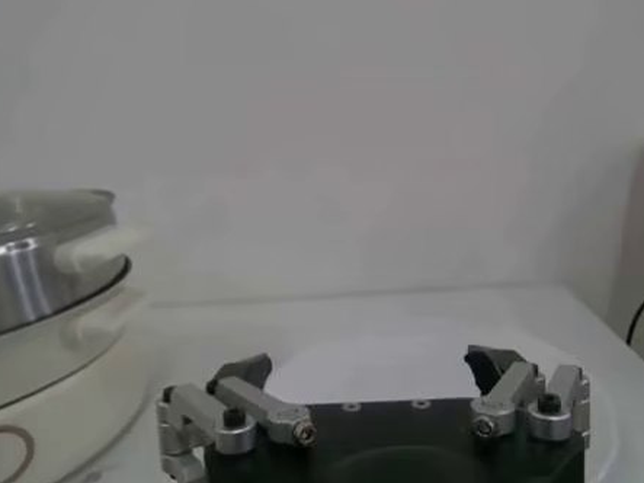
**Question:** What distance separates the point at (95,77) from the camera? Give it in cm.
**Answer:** 71.1 cm

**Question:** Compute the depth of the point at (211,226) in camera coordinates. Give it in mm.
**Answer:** 766 mm

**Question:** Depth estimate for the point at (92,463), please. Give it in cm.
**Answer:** 43.0 cm

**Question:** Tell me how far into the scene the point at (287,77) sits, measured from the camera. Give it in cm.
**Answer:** 69.2 cm

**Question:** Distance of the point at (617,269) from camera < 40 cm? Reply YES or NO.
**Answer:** NO

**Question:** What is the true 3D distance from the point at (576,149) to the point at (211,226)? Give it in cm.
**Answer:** 56.9 cm

